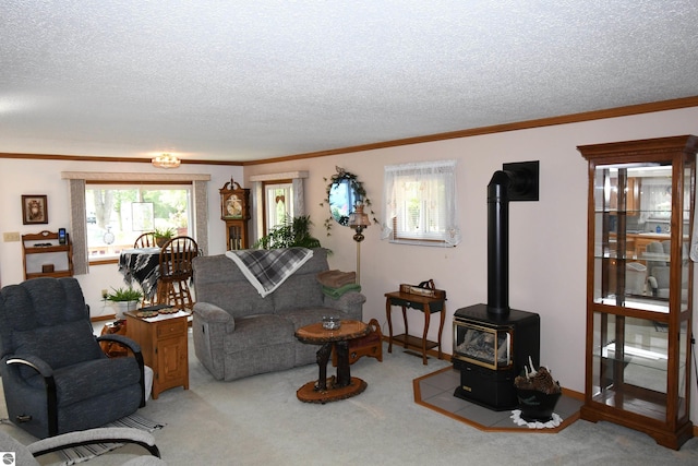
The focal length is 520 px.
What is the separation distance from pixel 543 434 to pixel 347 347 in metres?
1.67

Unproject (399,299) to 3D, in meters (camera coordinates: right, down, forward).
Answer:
(0.52, 0.69, 5.42)

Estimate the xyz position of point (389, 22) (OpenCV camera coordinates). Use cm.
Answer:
(15, -77, 192)

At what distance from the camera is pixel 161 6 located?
5.67 ft

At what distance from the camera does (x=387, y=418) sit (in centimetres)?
395

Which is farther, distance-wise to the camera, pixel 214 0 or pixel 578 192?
pixel 578 192

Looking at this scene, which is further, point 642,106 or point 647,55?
point 642,106

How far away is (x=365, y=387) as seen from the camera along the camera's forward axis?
4.55m

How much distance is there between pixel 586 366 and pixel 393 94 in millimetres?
2449

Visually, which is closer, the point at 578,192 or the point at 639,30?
the point at 639,30

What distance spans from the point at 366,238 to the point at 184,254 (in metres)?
2.34

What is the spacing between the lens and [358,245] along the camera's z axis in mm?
6234

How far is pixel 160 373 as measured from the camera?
4.41 metres

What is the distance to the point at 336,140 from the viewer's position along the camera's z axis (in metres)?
5.58

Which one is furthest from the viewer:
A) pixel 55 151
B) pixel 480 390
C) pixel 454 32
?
pixel 55 151

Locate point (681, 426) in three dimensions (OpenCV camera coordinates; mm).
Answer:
(2232, 1297, 3521)

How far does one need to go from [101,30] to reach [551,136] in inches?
138

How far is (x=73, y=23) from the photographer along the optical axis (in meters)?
1.89

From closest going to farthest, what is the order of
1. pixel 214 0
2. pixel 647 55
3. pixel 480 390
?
pixel 214 0, pixel 647 55, pixel 480 390

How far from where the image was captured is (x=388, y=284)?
600 cm

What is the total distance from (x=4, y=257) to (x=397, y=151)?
16.9ft

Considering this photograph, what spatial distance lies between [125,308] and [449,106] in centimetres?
364

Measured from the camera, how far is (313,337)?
13.8 feet
